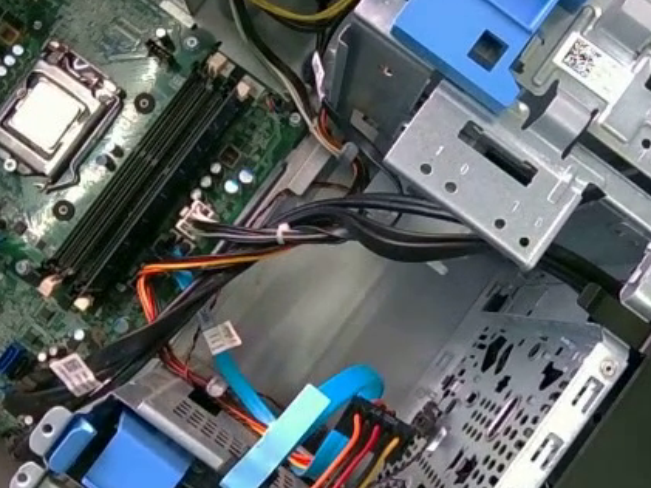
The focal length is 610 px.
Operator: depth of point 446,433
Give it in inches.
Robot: 11.5
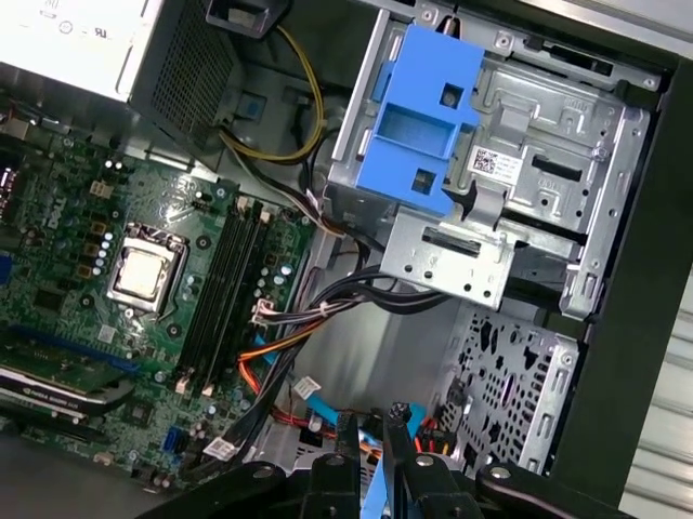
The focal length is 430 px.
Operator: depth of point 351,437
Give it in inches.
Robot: 5.2
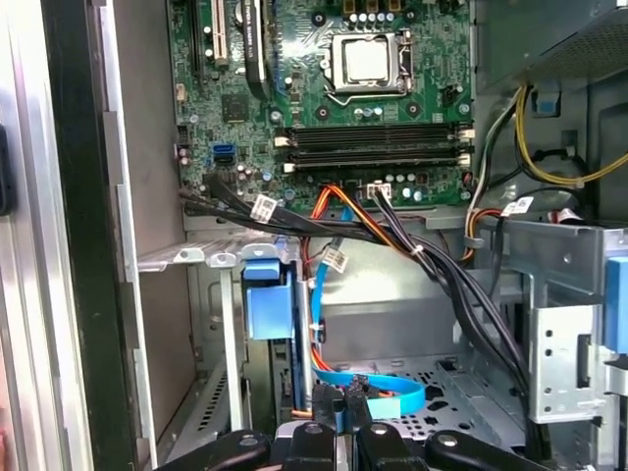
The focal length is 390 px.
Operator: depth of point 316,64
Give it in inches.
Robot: 12.4
